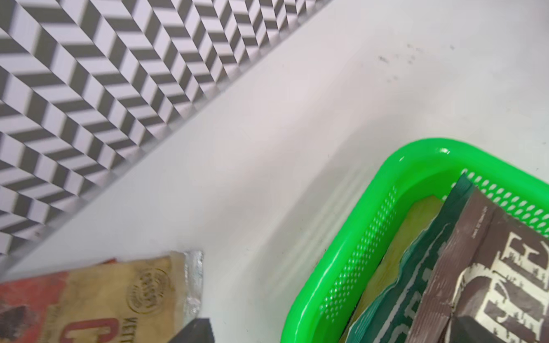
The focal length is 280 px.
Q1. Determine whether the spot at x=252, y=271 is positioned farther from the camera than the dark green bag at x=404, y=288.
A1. Yes

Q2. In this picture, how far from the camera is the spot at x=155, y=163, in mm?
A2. Depth: 434 millimetres.

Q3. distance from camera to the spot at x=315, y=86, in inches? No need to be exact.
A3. That's 17 inches.

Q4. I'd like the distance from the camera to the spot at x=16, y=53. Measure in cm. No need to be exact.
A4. Maybe 31 centimetres.

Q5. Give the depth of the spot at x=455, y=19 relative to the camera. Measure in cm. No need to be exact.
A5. Depth: 44 centimetres.

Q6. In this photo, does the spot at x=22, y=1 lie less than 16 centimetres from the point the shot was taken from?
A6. No

